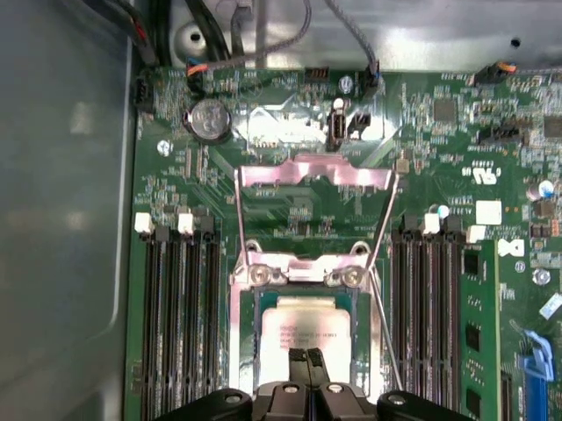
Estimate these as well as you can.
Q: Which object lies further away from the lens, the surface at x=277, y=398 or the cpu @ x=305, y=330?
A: cpu @ x=305, y=330
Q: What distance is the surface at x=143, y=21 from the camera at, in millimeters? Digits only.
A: 163
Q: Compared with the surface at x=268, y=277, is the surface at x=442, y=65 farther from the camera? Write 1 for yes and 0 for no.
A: 1
